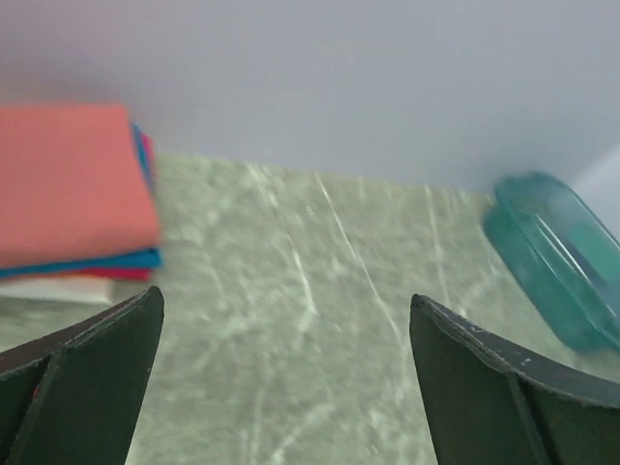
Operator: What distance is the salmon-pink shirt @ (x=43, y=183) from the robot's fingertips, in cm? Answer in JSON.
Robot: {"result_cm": 38.0}
